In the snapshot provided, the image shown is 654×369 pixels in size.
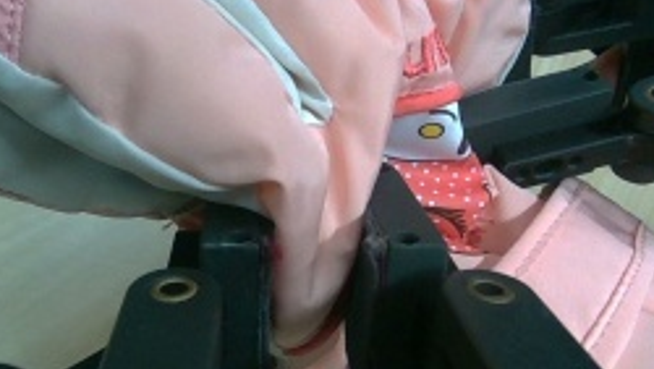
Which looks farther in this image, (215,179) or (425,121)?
(425,121)

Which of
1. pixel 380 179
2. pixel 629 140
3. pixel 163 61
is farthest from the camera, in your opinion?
pixel 629 140

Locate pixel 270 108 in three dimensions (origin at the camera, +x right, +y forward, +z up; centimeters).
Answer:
(-0.8, 7.8, 1.0)

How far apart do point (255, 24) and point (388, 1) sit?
0.079 ft

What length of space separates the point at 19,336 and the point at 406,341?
0.663ft

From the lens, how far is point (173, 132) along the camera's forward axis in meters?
0.073

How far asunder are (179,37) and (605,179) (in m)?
0.403

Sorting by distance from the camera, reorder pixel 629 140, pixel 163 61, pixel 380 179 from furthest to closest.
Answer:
1. pixel 629 140
2. pixel 380 179
3. pixel 163 61

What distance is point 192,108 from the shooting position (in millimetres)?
72

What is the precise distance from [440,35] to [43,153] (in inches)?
2.75

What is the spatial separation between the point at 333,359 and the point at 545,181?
0.175 ft

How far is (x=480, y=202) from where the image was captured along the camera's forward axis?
0.106m

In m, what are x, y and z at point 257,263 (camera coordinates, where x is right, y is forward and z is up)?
(-0.010, 0.081, -0.011)

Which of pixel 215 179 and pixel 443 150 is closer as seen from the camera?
pixel 215 179

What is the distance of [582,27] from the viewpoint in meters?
0.153

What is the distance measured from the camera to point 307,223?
0.085 metres

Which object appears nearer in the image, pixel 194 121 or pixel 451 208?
pixel 194 121

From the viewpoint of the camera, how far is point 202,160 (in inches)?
3.01

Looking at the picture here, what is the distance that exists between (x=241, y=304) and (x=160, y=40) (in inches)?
1.51

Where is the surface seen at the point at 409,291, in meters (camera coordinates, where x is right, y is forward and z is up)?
(0.010, 0.077, -0.014)

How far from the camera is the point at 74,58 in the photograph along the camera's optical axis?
0.213 feet

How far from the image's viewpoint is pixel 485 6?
0.106 m

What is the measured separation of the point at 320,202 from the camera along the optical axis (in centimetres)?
8.6
